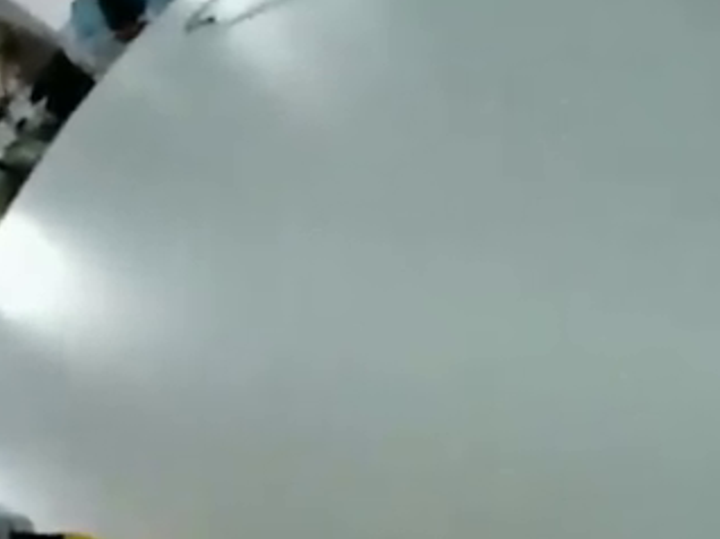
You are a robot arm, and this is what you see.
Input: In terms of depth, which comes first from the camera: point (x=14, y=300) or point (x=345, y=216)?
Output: point (x=345, y=216)
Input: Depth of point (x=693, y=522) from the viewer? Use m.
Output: 0.092 meters
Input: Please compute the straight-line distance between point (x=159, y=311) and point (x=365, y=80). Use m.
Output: 0.183 meters
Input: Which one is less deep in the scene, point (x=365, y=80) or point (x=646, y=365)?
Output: point (x=646, y=365)
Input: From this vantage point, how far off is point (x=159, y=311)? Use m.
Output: 0.255 meters
